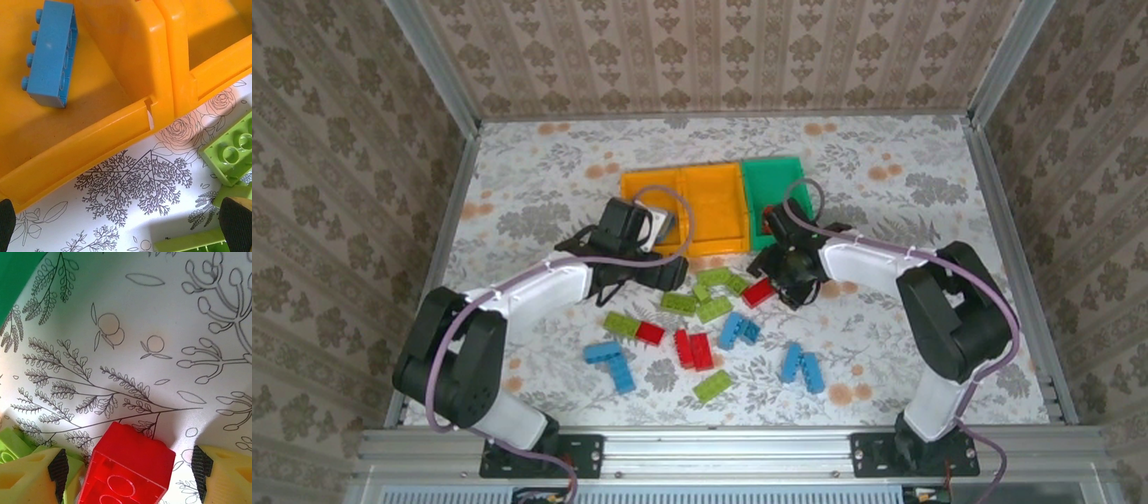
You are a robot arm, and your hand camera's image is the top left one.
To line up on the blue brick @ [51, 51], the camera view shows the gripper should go up.
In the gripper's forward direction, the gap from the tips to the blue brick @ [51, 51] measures 3 inches.
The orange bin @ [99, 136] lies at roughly 5 inches from the camera.
